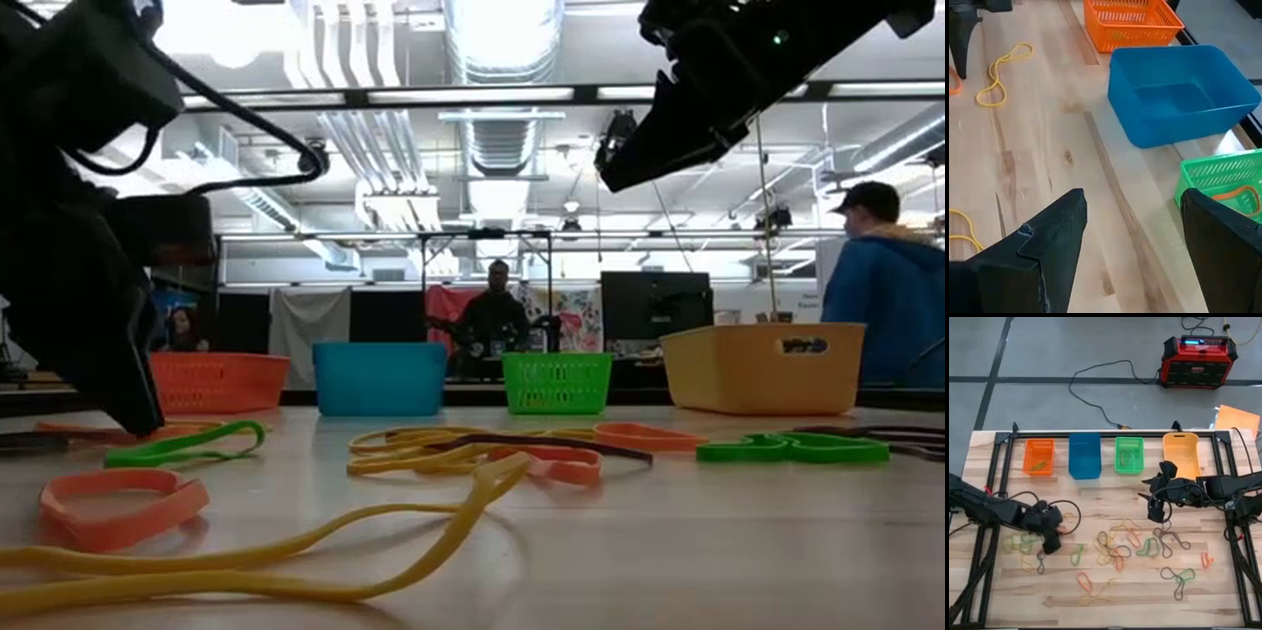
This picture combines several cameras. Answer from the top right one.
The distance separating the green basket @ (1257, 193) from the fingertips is 12.1 in.
